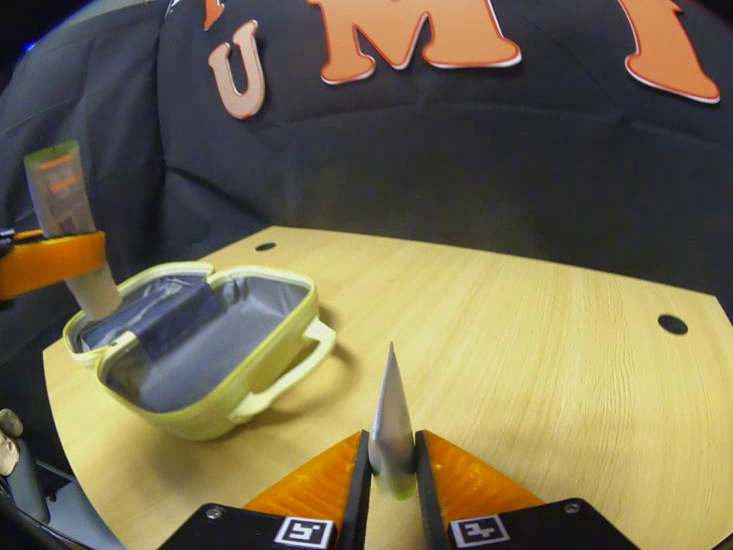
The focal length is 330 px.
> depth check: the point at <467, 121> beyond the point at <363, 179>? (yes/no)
no
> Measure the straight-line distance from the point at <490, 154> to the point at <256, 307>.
458 mm
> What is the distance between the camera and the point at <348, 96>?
535 mm
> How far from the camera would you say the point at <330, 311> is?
491 mm
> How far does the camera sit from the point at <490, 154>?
483 mm
